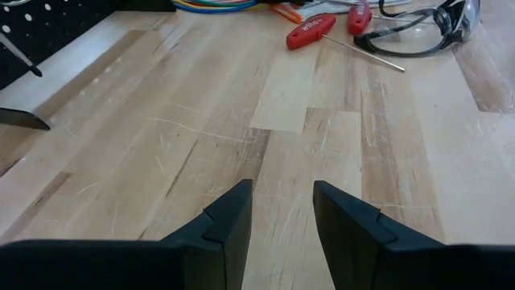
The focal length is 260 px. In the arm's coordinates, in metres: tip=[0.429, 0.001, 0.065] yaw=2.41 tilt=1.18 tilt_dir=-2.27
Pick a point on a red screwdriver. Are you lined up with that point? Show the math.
Red screwdriver: pixel (311, 31)
Spot straight below the gripper: (286, 252)
Gap right in the image ≈ 0.045 m
Gap up in the image ≈ 0.231 m
Image right, in the arm's axes = (cos(yaw), sin(yaw)) = (cos(2.41), sin(2.41)) = (-0.744, 0.668)
Image up, in the arm's axes = (-sin(yaw), cos(yaw)) = (-0.668, -0.744)
Move = gap right * image right + gap up * image up = 0.045 * (-0.744, 0.668) + 0.231 * (-0.668, -0.744) = (-0.188, -0.142) m
Goal = tip + move = (0.429, 0.001) + (-0.188, -0.142) = (0.241, -0.141) m
Distance to move = sqrt((-0.188)^2 + (-0.142)^2) = 0.236 m
Lined up (within 0.02 m)? 0.236 >= 0.02, so no
